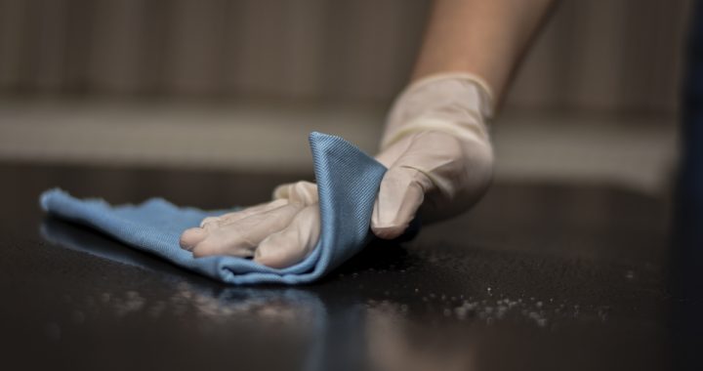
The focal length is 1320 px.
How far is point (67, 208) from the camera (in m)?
0.940
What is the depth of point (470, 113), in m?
0.957
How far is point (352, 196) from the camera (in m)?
0.776
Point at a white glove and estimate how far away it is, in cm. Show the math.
Location: (412, 180)
Opposite edges: (195, 256), (488, 115)
Size in the image = √((488 − 195)² + (256 − 115)²) = 325 px
Physical size ≈ 21.5 cm
Depth = focal length × physical size / size in the image = 1320 × 21.5 / 325 = 87.3 cm
